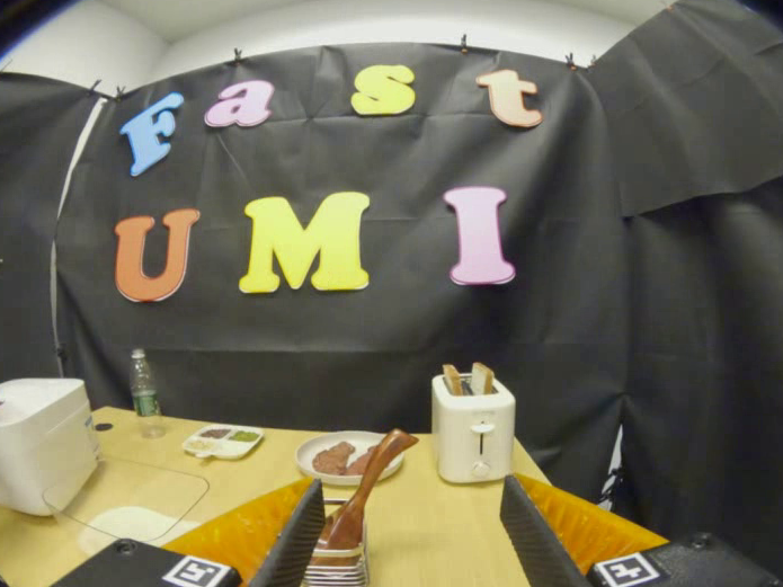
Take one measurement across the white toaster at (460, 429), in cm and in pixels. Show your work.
Real size ≈ 13.1 cm
Endpoints: (432, 429), (513, 429)
Size in pixels = 513 − 432 = 81 px
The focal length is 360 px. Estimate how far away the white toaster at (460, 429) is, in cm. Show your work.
Depth = focal length × real size / size in pixels = 360 × 13.1 / 81 = 58.2 cm
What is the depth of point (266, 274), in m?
0.909
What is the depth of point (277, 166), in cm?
88.4
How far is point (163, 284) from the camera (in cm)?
86.4
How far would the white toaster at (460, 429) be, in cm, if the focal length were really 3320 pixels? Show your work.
Depth = focal length × real size / size in pixels = 3320 × 13.1 / 81 = 536.9 cm
